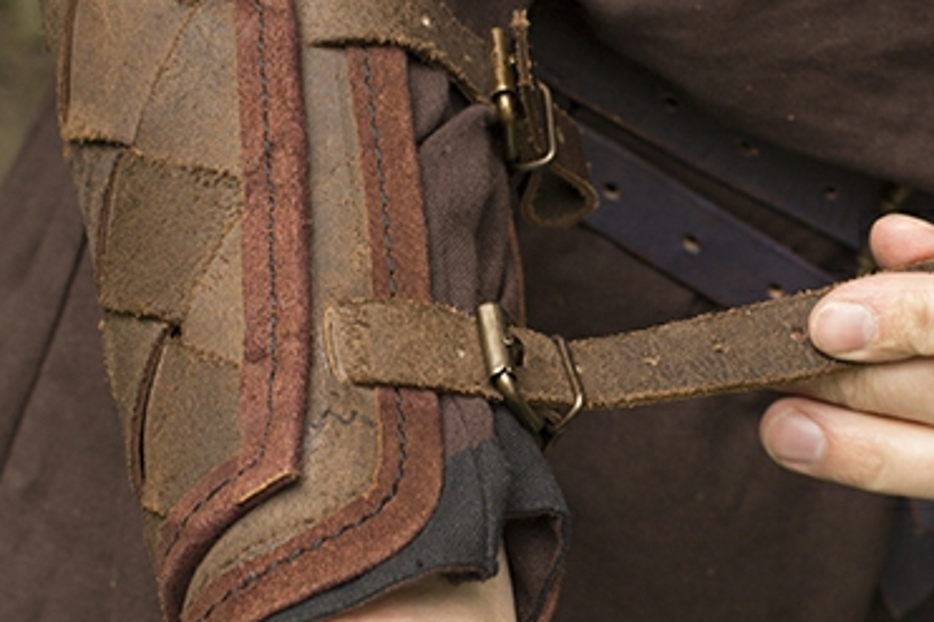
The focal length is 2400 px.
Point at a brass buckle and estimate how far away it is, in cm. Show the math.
Position in the image: (522, 101)
Edges: (514, 11), (534, 172)
Apparent size = sqrt((534 - 514)^2 + (172 - 11)^2) = 162 px
Real size: about 3.7 cm
Distance = focal length * real size / apparent size = 2400 * 3.7 / 162 = 54.8 cm
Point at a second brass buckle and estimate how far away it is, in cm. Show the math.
Position in the image: (509, 363)
Edges: (479, 305), (565, 426)
Apparent size = sqrt((565 - 479)^2 + (426 - 305)^2) = 148 px
Real size: about 3.2 cm
Distance = focal length * real size / apparent size = 2400 * 3.2 / 148 = 51.9 cm
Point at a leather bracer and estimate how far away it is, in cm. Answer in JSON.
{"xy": [240, 217], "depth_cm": 51.5}
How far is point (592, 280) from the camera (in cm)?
60.8
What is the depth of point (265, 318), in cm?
50.8
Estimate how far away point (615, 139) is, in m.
0.601
